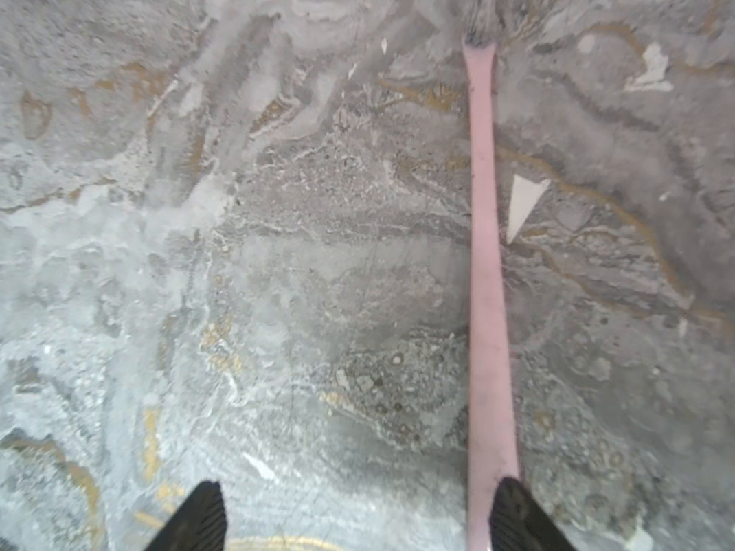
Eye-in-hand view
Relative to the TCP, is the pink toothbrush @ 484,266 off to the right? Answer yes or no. yes
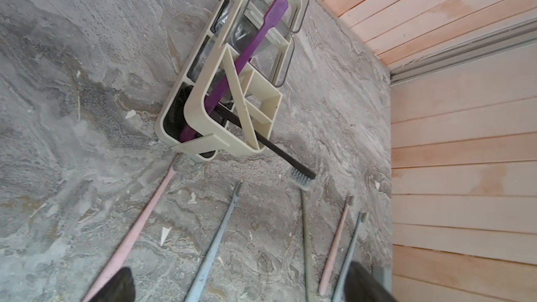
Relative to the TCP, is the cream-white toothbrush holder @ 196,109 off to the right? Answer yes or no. no
